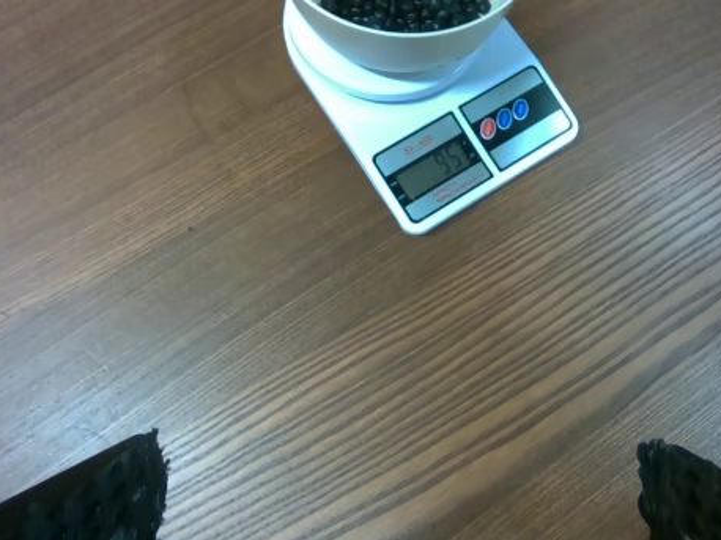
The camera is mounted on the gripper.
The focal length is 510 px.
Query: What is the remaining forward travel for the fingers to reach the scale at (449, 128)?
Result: 29.5 centimeters
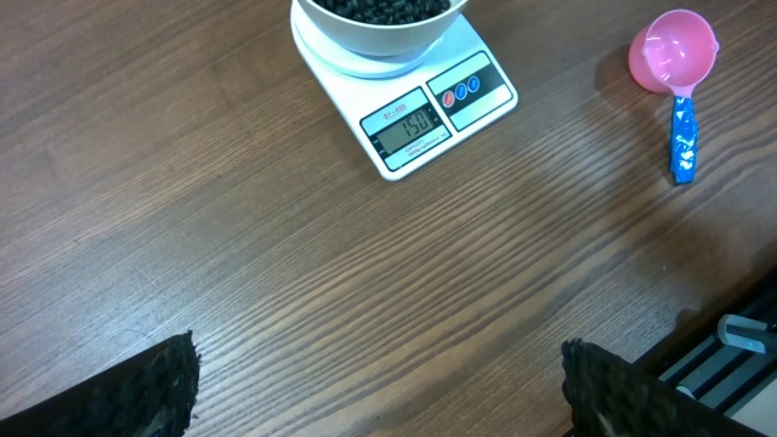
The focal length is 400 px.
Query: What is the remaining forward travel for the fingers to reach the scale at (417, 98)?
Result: 29.5 centimeters
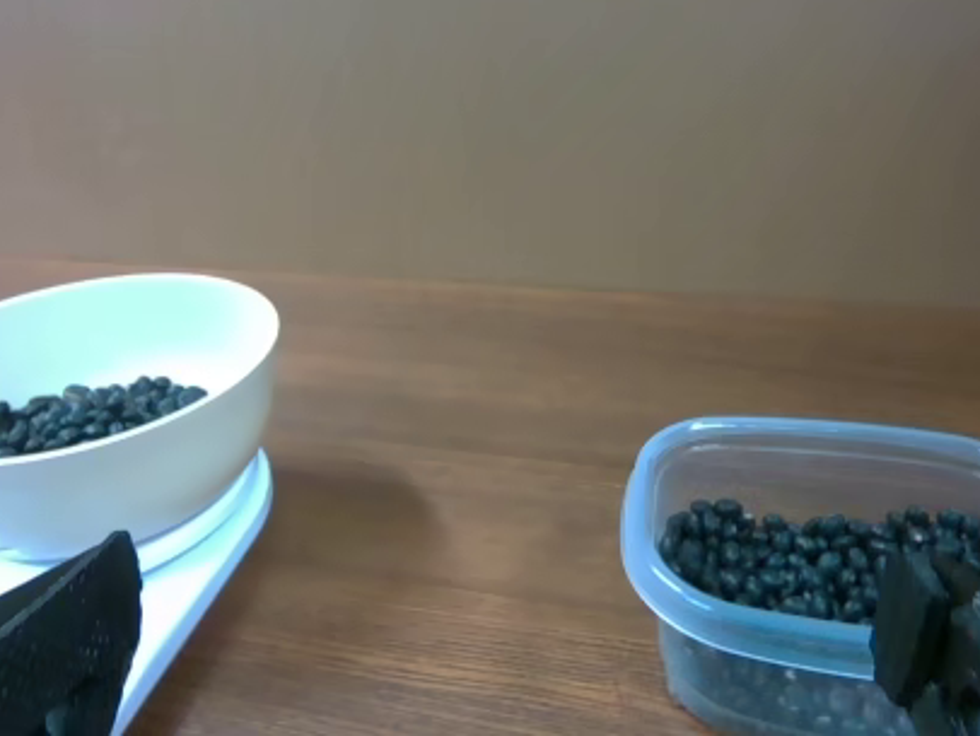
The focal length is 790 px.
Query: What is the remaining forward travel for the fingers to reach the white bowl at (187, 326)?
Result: 29.5 centimeters
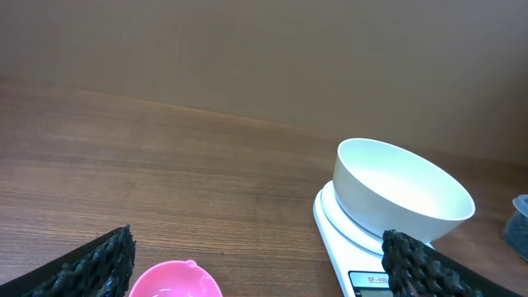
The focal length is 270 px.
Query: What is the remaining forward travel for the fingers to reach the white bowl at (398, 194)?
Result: 25.4 centimeters
